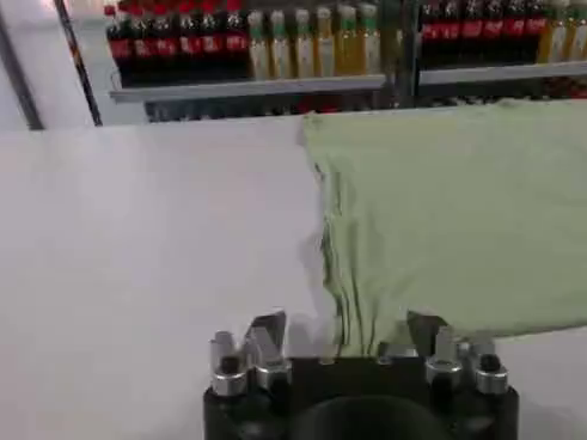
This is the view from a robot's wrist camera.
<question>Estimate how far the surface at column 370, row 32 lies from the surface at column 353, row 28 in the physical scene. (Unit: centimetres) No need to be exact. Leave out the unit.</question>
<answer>6</answer>
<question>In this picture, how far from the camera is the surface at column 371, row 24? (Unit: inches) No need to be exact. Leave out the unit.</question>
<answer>49</answer>
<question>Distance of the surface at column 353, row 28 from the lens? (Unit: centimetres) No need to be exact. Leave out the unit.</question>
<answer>126</answer>
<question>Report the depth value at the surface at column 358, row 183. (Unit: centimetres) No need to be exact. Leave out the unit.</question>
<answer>41</answer>
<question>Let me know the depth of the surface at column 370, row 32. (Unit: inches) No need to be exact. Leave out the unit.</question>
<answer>49</answer>
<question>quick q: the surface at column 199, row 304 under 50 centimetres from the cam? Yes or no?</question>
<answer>yes</answer>
